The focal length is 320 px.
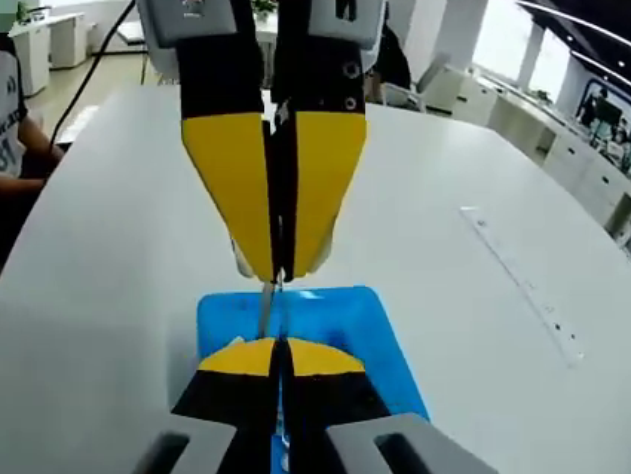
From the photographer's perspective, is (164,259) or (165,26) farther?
(164,259)

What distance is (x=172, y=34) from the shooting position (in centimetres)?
6.5

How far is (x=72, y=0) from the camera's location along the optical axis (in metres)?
2.32

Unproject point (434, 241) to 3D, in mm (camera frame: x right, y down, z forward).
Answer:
(149, 8, 377)

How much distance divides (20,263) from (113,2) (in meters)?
4.56

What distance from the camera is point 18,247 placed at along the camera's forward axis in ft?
0.67

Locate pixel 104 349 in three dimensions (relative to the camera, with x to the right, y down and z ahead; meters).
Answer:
(-0.149, 0.088, 0.181)

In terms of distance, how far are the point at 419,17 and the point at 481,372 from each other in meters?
4.71

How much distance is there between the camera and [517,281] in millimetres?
354

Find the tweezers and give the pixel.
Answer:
(266, 303)

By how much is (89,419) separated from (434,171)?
58.6 centimetres

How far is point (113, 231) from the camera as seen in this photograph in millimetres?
263

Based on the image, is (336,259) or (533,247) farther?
(533,247)

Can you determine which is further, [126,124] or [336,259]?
[126,124]

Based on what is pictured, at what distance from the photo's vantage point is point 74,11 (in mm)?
2443

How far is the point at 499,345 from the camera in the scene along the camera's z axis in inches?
10.71

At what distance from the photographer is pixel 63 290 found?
199mm

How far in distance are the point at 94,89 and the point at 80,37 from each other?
1317 mm
